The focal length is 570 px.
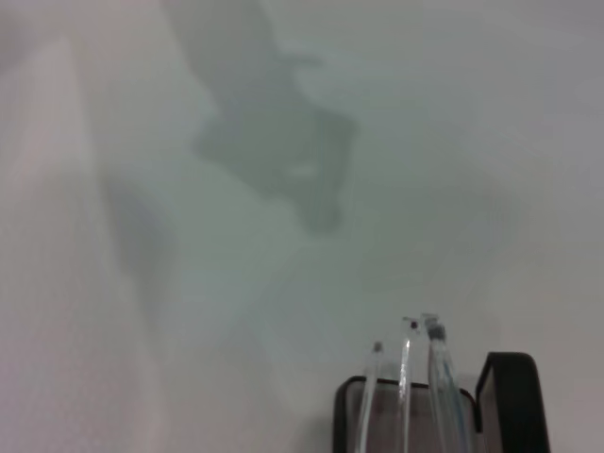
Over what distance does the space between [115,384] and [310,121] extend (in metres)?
0.187

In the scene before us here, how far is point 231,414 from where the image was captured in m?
0.257

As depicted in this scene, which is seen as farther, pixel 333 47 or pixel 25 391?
pixel 333 47

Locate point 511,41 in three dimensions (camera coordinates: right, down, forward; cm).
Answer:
(15.8, -14.5, 44.8)

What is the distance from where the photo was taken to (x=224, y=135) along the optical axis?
32.3 centimetres

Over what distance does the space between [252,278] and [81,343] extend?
8.4 cm

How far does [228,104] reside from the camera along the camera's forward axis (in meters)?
0.334

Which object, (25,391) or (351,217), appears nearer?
(25,391)

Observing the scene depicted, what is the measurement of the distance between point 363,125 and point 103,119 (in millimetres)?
154

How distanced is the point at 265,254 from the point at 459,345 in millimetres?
114

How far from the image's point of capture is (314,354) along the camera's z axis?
0.280 metres

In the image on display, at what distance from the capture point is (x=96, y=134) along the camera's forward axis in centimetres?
29.5

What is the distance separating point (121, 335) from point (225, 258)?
6.2 centimetres

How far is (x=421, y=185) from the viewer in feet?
1.163

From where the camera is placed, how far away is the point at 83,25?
32.4 cm

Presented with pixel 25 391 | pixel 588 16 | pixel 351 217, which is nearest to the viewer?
pixel 25 391

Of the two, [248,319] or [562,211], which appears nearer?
[248,319]

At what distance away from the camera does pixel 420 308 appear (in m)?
0.311

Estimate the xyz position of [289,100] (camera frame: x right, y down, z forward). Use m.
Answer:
(-0.012, -0.078, 0.350)

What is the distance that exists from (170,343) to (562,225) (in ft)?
0.864

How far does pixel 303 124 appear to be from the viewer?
1.134 ft

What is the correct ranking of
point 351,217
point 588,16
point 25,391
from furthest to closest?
point 588,16 > point 351,217 > point 25,391

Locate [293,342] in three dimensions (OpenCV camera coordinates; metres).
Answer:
(-0.007, 0.056, 0.280)
